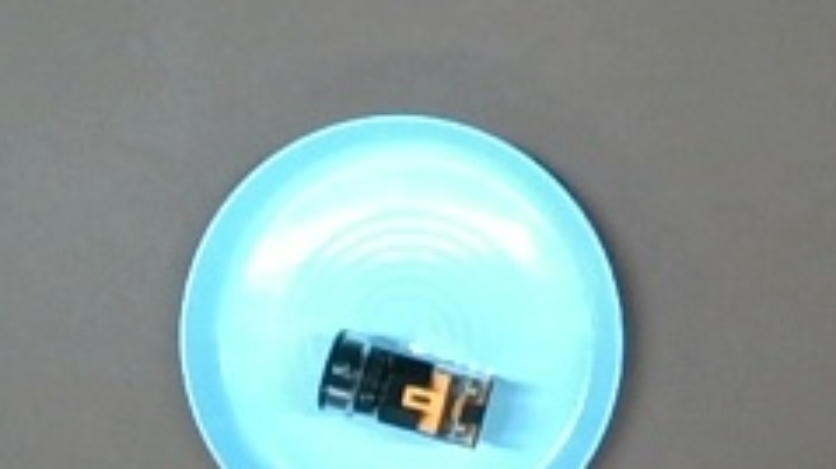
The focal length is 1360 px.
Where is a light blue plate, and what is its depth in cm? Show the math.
Position in the image: (407, 225)
Edges: (180, 339), (620, 339)
Apparent span = 620 - 180 = 440 px
Real span ~ 18.6 cm
Distance = focal length * real span / apparent span = 1360 * 18.6 / 440 = 57.5 cm
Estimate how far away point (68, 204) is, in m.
0.583
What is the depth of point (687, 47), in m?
0.561
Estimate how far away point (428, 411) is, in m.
0.543
